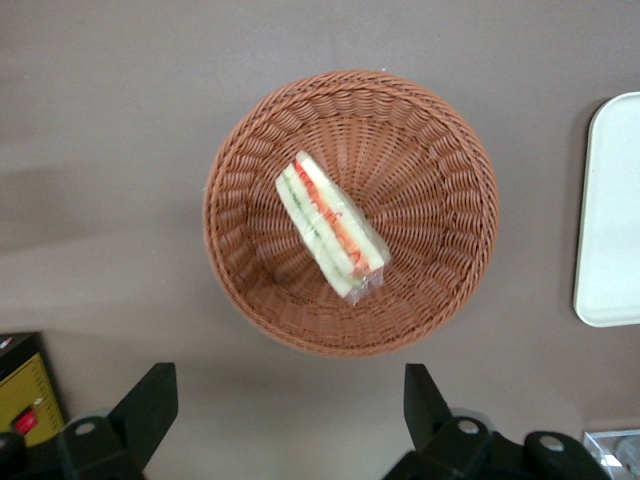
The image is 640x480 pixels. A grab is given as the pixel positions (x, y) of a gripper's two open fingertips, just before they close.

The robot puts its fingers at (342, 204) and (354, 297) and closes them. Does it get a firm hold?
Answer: No

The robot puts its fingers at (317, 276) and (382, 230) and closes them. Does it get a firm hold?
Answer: Yes

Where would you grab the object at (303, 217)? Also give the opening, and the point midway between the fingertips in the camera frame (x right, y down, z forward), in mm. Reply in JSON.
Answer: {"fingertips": [[308, 269], [371, 210]], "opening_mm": 77, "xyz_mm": [14, -4, 344]}

